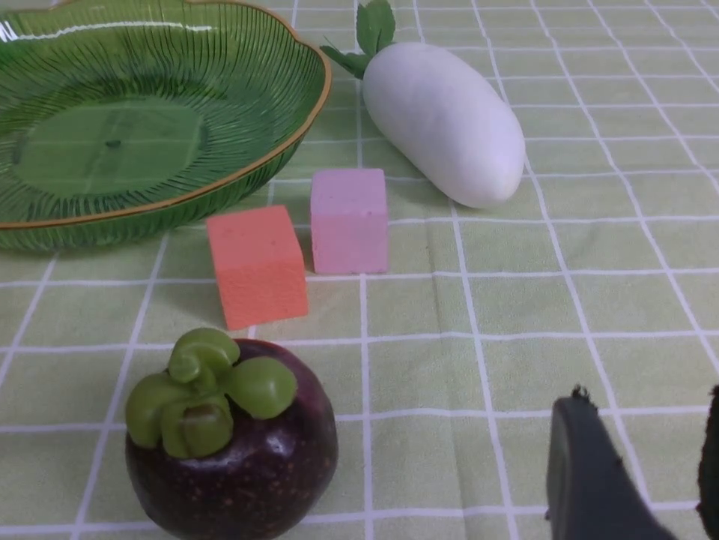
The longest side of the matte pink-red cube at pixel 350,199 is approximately 4.8 cm.
